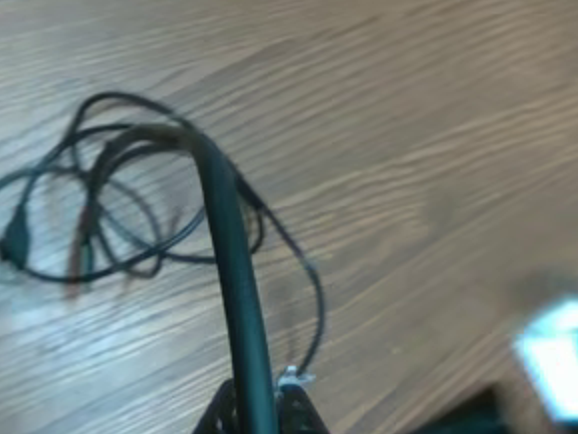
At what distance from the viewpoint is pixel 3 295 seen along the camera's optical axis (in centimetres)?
40.4

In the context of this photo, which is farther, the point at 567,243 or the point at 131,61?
the point at 567,243

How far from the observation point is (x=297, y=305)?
48.7 cm

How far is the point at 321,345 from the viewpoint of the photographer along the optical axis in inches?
19.26

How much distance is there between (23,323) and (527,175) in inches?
17.80

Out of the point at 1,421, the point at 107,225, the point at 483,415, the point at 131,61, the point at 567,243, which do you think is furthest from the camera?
the point at 567,243

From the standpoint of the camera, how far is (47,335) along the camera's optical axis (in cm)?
41.1

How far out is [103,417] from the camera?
41.5 cm

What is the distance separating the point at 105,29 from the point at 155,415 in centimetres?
27.3

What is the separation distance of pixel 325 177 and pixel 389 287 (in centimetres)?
10.1

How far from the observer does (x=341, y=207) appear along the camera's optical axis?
520 millimetres

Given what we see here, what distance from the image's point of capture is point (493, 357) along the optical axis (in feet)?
1.813

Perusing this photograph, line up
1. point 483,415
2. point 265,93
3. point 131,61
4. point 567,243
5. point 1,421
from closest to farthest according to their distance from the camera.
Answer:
point 483,415 → point 1,421 → point 131,61 → point 265,93 → point 567,243

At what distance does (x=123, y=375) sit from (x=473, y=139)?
1.201 feet

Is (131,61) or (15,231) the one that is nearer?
(15,231)

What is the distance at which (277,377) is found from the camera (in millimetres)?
470

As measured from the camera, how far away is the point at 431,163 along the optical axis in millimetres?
566

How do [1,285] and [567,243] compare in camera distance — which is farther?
[567,243]

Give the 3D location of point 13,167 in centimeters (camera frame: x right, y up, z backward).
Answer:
(-18.2, 3.3, -42.1)

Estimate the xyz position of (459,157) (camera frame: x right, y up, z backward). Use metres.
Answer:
(0.150, 0.054, -0.581)

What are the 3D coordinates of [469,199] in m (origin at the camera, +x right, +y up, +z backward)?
(0.158, 0.016, -0.576)

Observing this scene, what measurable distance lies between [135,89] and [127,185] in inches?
2.86

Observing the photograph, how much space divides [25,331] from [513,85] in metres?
0.484
